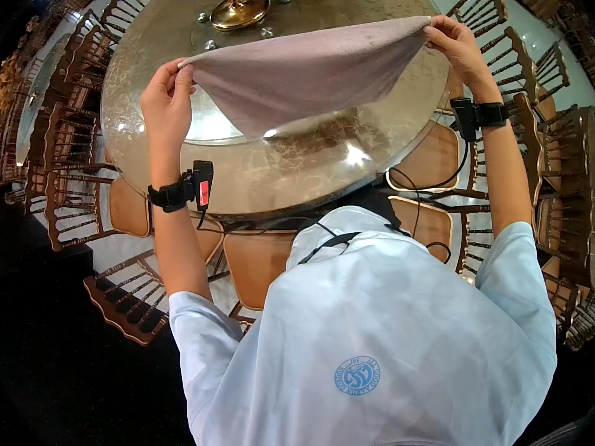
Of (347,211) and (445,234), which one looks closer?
(347,211)

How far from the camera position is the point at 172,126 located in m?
0.22

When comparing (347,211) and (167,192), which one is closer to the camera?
(167,192)

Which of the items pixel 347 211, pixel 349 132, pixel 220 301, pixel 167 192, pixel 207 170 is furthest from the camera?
pixel 220 301

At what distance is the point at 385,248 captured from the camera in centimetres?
33.2

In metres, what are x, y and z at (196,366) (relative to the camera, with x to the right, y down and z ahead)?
(-0.125, 0.177, 0.221)

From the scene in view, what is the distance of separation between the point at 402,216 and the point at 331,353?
29.25 inches

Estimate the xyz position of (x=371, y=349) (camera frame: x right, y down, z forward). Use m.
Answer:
(0.077, 0.134, 0.207)

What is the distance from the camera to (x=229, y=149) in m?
0.63

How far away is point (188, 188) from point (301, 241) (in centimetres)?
32.5

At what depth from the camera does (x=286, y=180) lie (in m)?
0.62

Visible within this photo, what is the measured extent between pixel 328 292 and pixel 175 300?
21.5 centimetres

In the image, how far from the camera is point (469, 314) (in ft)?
0.61

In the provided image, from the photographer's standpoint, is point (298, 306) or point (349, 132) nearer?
point (298, 306)

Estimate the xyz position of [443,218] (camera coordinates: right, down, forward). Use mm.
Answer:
(655, -14, 882)

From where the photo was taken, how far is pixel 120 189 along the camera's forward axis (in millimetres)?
923

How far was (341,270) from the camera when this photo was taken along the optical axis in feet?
1.02

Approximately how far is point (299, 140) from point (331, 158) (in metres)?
0.10

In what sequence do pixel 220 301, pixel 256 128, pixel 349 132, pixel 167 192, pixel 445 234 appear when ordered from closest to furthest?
pixel 167 192 < pixel 256 128 < pixel 349 132 < pixel 445 234 < pixel 220 301

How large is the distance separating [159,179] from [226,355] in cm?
23.2

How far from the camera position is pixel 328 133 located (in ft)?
1.95

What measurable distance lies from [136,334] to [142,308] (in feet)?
0.42

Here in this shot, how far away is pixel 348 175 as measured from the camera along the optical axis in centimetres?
59.2
